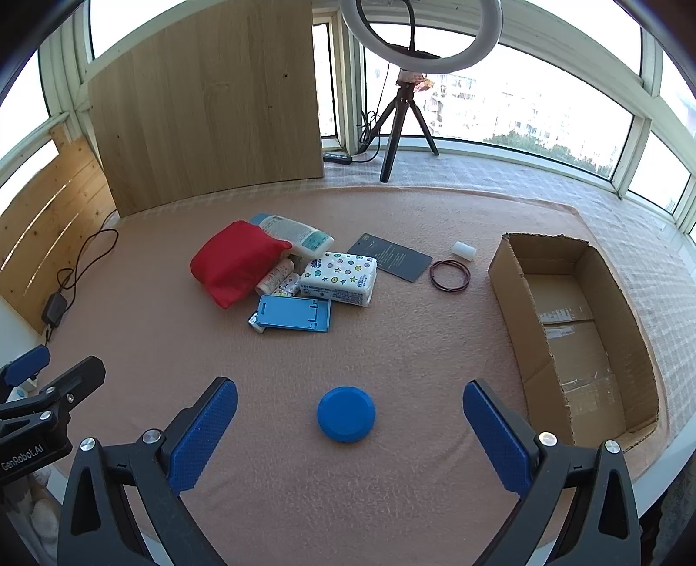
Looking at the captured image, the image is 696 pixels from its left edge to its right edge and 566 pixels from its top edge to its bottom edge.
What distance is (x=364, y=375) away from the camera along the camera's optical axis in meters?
0.245

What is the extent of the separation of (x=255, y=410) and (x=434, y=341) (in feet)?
0.615

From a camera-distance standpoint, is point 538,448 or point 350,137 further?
point 350,137

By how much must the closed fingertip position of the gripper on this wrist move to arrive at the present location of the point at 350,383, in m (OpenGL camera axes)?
(0.000, -0.038, -0.112)

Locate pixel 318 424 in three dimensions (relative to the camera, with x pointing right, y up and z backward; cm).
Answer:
(-2.7, -10.7, -21.9)

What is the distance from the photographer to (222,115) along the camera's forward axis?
0.362 meters

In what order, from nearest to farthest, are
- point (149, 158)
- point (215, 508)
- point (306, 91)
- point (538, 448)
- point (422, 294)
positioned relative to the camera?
point (538, 448) < point (215, 508) < point (422, 294) < point (306, 91) < point (149, 158)

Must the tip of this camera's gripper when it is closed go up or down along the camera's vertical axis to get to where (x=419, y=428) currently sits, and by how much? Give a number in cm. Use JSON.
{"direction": "down", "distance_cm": 7.4}

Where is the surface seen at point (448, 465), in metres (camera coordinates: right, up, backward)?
(0.085, -0.140, -0.189)

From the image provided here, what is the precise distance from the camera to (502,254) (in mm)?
260

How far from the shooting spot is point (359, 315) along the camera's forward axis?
11.18 inches

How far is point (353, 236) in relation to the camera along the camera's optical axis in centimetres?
35.7

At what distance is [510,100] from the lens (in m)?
0.426

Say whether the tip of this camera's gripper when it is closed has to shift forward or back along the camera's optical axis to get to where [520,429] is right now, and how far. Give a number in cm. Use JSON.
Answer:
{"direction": "back", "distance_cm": 6.5}

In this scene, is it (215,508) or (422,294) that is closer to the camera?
(215,508)

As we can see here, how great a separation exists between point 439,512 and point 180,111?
69.5 centimetres

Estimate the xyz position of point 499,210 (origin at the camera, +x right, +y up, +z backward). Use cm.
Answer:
(25.6, 15.8, -39.0)

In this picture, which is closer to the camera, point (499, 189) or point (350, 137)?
point (499, 189)

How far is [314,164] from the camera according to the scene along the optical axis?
44.3 cm

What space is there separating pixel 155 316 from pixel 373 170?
0.450 metres

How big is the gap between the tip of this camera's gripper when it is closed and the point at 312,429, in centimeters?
12.0

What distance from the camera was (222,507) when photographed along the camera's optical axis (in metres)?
0.170

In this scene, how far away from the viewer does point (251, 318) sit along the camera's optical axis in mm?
277

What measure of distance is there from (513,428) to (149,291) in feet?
1.444

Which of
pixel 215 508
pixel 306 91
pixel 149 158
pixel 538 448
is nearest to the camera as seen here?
pixel 538 448

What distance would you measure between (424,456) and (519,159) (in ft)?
2.281

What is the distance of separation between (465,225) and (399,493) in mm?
355
